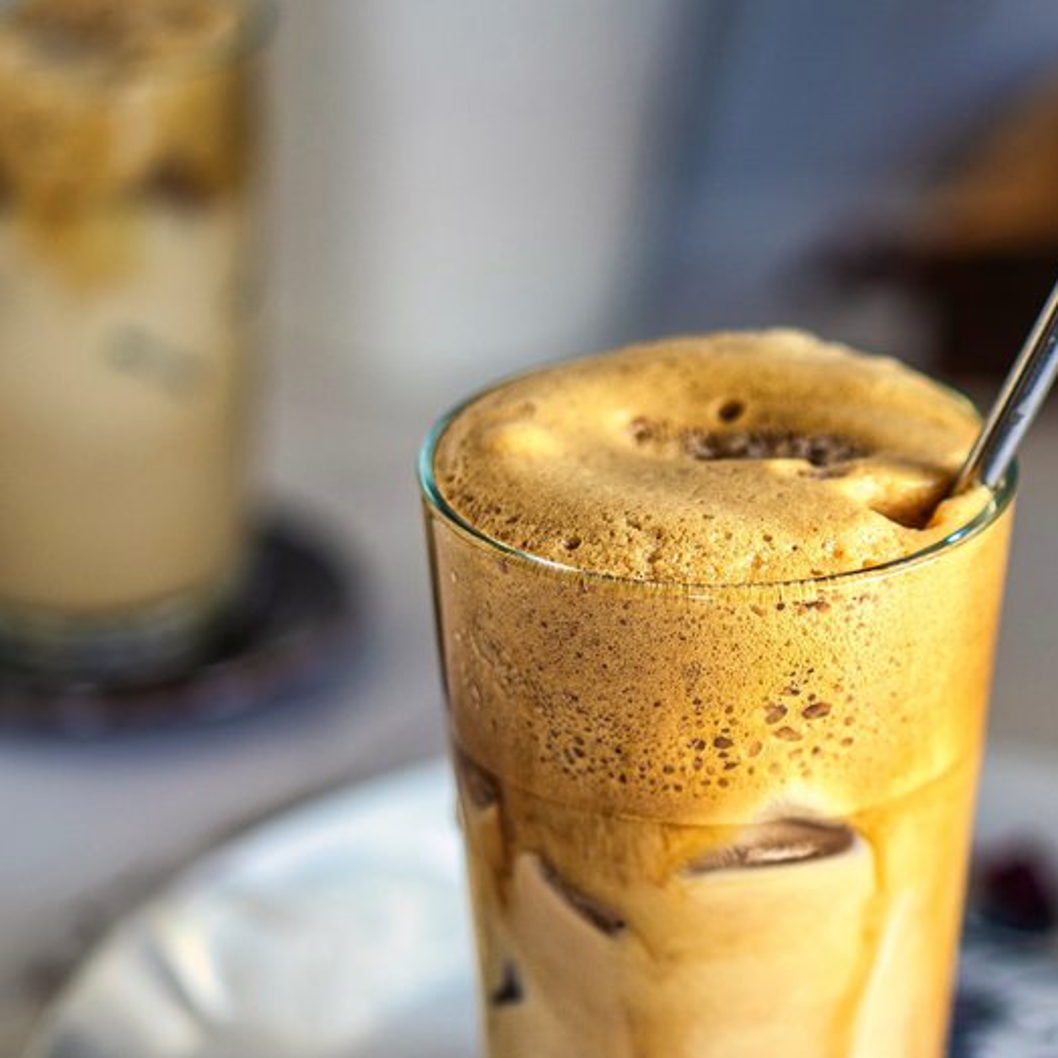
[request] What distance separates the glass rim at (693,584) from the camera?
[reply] In this image, the depth of the glass rim at (693,584) is roughly 512 mm.
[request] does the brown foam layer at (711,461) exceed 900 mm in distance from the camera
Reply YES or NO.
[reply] NO
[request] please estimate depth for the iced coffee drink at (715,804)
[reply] In this image, the depth of the iced coffee drink at (715,804) is roughly 528 mm.
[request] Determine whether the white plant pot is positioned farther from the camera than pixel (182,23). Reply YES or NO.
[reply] YES
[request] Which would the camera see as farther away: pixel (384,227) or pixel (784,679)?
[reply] Of pixel (384,227) and pixel (784,679), the camera is farther from pixel (384,227).
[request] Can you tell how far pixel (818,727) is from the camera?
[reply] From the look of it, pixel (818,727) is 526 mm from the camera.
